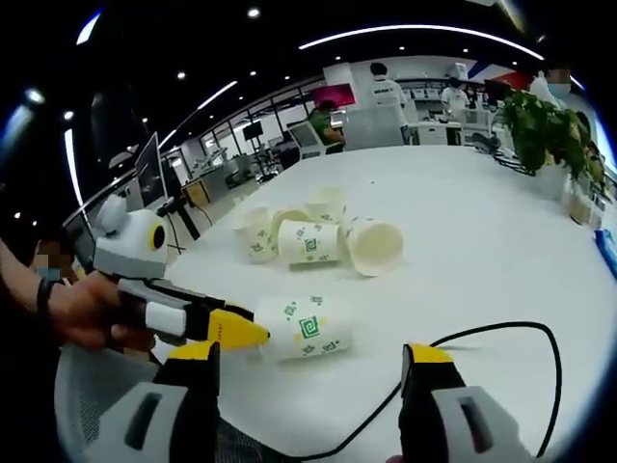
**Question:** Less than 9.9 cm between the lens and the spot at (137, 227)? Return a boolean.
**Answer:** false

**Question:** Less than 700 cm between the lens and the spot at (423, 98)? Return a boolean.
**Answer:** true

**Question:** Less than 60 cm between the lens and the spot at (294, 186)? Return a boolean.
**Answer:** false

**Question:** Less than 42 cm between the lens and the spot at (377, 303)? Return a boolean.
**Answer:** true

